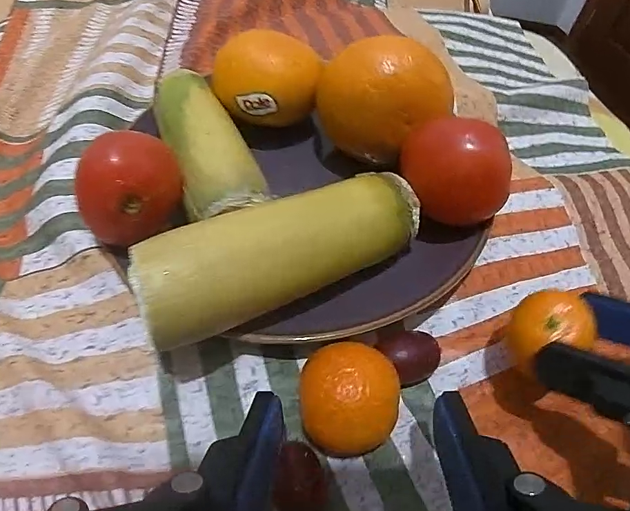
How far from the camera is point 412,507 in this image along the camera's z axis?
0.118 meters

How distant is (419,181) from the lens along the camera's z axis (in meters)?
0.164

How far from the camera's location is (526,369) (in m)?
0.127

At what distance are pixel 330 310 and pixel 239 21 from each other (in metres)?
0.256

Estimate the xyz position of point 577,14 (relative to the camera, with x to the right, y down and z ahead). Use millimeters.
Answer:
(1273, -1277, 1598)

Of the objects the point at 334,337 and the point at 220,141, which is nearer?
the point at 334,337

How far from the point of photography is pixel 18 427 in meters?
0.125

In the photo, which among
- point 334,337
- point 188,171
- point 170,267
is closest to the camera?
point 170,267

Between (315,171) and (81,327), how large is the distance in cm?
13.2

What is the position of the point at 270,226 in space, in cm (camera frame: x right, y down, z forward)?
(-1.5, -1.0, 13.8)

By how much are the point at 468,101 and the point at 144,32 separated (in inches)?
9.22

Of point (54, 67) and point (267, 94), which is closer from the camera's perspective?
point (267, 94)

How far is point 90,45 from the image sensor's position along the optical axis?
0.289 metres

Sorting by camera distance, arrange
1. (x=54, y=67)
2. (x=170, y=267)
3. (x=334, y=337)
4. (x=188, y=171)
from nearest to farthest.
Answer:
(x=170, y=267), (x=334, y=337), (x=188, y=171), (x=54, y=67)

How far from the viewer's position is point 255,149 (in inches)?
8.52

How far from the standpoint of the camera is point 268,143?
0.722 ft

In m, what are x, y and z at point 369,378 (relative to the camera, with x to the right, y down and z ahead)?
(0.016, 0.037, 0.122)

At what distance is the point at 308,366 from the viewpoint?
0.130 m

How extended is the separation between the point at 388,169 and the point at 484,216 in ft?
0.210

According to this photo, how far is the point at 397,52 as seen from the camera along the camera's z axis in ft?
0.571

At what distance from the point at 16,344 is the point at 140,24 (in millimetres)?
239

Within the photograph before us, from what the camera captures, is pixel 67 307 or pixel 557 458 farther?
pixel 67 307

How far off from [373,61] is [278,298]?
0.112 metres
